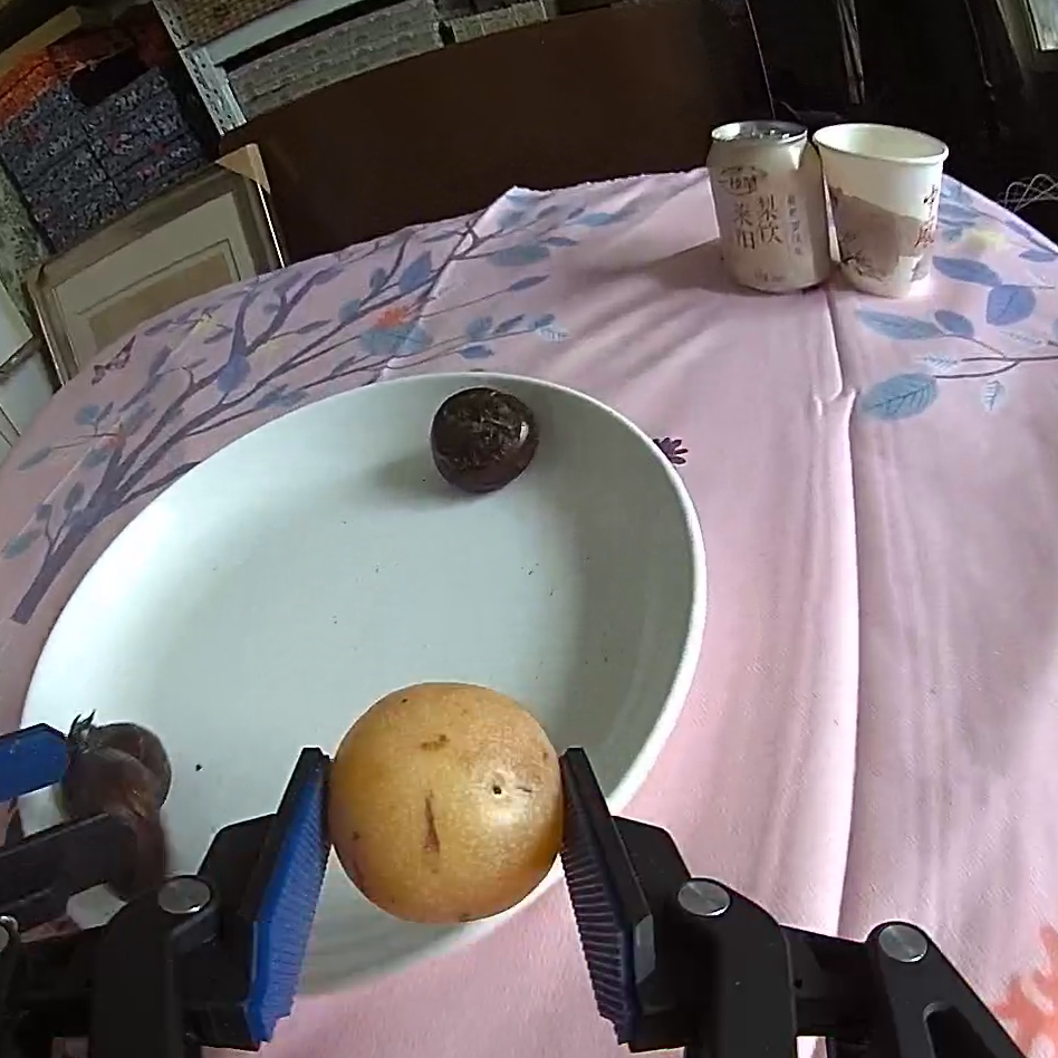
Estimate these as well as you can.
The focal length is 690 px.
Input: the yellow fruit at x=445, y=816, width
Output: Around 38mm
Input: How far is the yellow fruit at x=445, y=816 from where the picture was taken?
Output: Around 98mm
